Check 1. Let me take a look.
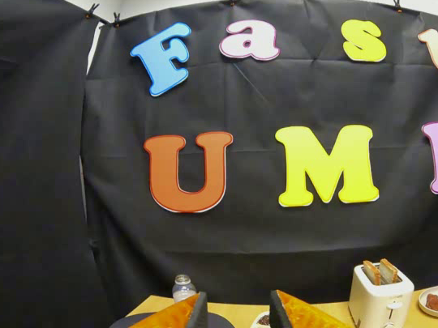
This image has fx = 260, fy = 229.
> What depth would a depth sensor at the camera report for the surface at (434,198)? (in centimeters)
63.7
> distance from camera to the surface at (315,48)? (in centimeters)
83.8
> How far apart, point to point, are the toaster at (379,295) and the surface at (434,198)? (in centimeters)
48.5
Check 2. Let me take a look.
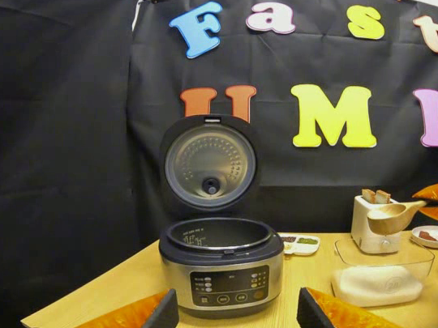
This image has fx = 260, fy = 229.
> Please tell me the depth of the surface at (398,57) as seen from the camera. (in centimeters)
84.1
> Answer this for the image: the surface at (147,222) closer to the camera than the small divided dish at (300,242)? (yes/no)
no
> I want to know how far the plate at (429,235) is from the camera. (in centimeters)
61.3
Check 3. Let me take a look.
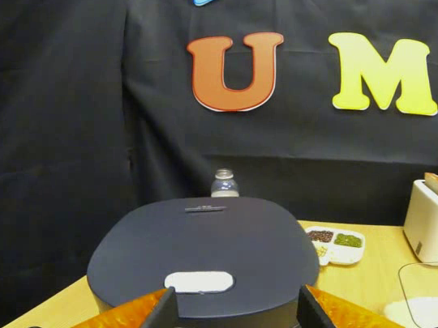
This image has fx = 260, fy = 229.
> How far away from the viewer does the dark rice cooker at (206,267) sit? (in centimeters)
20.0
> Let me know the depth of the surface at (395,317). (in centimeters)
22.6
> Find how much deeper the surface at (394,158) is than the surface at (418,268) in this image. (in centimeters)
25.6
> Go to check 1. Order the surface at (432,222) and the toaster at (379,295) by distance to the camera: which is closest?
toaster at (379,295)
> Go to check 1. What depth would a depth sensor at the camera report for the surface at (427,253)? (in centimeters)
61.7
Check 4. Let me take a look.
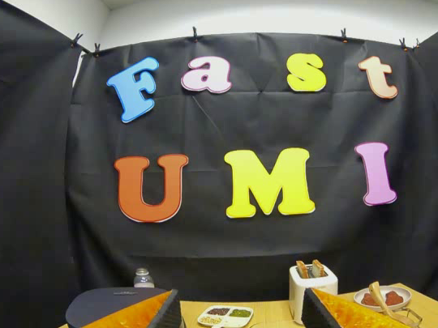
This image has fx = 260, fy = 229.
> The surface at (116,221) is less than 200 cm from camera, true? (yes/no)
yes
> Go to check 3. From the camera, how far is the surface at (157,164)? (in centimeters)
88.0
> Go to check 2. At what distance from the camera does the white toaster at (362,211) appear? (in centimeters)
67.3
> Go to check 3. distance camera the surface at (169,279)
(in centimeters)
18.5
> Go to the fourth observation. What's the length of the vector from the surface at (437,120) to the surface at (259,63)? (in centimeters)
87.7
